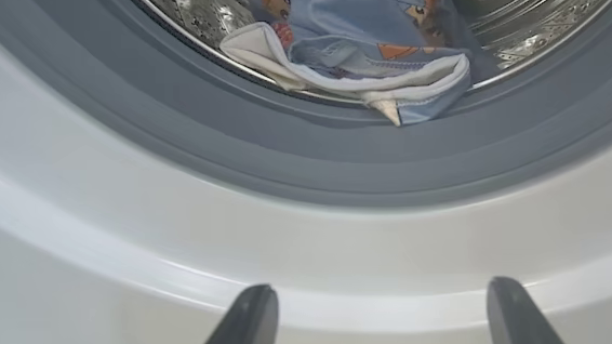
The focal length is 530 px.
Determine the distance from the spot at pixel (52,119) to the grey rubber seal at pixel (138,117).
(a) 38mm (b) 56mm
a
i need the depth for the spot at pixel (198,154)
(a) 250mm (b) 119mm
a
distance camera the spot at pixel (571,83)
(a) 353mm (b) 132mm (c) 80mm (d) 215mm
d
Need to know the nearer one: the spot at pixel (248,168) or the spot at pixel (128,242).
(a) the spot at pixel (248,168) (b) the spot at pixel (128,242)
a
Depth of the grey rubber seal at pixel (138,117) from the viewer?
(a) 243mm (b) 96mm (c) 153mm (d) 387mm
a
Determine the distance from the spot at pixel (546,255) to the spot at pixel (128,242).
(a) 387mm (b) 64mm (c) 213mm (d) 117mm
c
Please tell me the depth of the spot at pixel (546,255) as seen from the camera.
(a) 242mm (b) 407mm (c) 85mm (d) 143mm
a
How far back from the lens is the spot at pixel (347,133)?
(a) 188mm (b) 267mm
b
